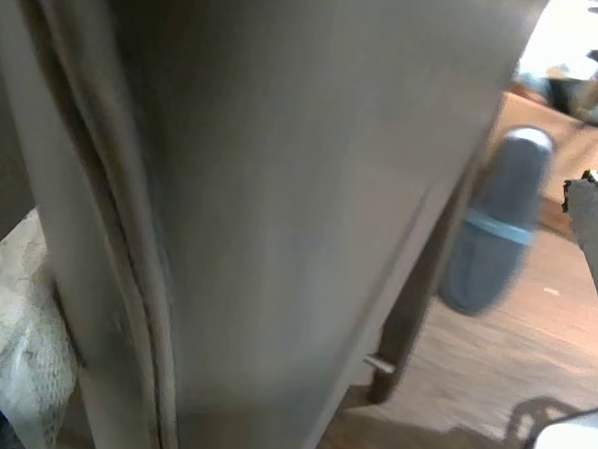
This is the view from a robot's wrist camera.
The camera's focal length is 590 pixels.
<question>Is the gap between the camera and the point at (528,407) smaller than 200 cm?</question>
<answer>Yes.</answer>
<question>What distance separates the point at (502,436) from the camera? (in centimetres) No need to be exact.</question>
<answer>81</answer>
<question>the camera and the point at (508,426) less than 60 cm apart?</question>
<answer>No.</answer>
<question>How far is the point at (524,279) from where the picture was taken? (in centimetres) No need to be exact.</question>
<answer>100</answer>
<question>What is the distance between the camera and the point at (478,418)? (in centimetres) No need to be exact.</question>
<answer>83</answer>
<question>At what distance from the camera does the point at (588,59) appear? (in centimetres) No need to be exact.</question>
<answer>88</answer>
